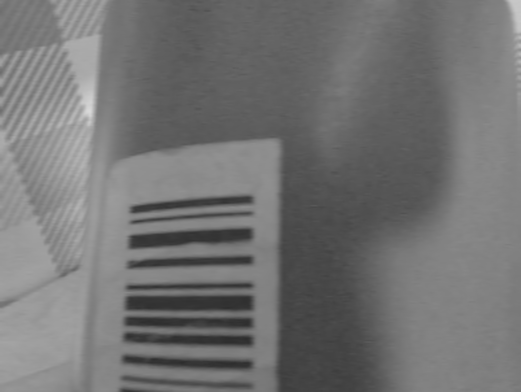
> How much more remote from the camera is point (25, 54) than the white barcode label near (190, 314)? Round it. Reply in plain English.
That's about 19 inches.
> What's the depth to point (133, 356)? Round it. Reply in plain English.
It's 2 inches away.
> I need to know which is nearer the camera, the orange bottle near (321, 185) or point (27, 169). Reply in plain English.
That's the orange bottle near (321, 185).
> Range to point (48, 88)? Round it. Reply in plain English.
22 inches, roughly.
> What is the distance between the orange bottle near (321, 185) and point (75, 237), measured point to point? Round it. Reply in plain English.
24 inches
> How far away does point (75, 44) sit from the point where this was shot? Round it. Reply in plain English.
That's 22 inches.
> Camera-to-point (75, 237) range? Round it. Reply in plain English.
It's 24 inches away.
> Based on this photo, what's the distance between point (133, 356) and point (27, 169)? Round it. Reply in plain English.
I'd say 22 inches.
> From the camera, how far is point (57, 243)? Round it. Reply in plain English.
It's roughly 24 inches from the lens.
